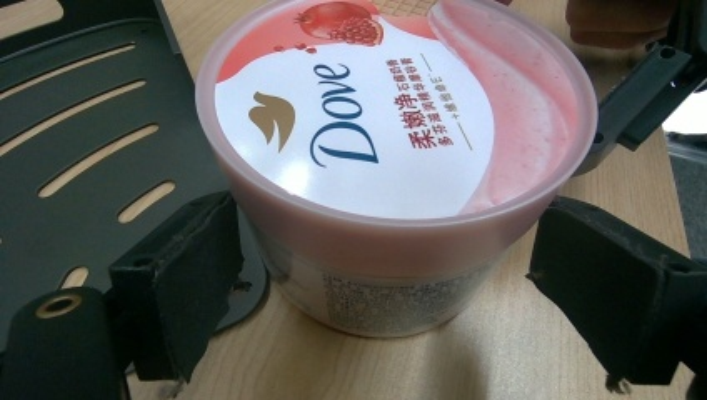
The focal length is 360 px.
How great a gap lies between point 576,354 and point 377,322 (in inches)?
2.85

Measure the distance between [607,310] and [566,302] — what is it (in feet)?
0.036

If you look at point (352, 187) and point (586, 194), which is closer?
point (352, 187)

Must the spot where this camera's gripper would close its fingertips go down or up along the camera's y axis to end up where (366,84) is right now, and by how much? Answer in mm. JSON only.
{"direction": "up", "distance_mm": 33}

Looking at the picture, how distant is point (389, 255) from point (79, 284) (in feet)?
0.411

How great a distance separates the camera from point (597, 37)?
18.4cm

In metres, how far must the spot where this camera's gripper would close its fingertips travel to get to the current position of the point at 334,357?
0.046

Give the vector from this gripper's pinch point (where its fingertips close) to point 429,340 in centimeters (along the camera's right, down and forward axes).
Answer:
(1.6, 3.9, 0.6)

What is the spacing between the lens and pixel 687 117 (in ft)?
3.045

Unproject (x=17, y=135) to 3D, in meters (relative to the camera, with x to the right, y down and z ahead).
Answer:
(-0.163, -0.031, 0.174)

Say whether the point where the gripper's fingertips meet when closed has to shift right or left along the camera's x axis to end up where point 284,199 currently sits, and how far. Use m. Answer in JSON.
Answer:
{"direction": "left", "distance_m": 0.021}

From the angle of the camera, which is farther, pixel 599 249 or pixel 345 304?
pixel 345 304

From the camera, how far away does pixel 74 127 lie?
177 millimetres

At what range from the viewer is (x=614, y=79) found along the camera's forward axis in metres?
0.206

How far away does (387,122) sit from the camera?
0.073 metres

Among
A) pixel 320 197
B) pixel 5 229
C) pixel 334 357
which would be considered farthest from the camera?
pixel 5 229

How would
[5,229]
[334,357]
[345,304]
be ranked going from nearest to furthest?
1. [345,304]
2. [334,357]
3. [5,229]

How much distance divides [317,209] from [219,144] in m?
0.025

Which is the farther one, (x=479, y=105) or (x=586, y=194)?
(x=586, y=194)

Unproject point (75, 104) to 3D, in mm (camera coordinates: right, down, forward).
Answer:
(-145, -50, 187)

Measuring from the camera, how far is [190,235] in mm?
73

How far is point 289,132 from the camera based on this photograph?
71 millimetres

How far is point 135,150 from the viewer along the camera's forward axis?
0.551 ft

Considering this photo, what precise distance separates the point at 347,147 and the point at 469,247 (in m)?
0.030

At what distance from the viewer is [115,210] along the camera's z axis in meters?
0.148

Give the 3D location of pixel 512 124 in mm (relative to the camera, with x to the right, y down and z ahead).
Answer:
(33, -16, 75)
